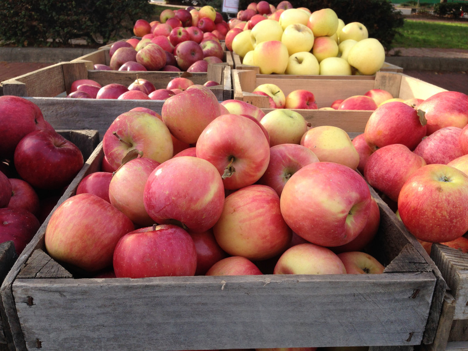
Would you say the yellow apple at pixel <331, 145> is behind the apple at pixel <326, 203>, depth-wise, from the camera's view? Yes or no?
Yes.
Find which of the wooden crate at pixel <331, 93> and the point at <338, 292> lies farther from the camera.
The wooden crate at pixel <331, 93>.
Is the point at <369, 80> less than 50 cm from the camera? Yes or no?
No.
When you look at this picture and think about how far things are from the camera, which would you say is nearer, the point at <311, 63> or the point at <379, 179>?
The point at <379, 179>.
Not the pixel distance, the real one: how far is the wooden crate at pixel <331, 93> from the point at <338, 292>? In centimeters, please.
Roughly 68 cm.
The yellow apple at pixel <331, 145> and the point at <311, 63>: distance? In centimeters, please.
Roughly 58 cm.
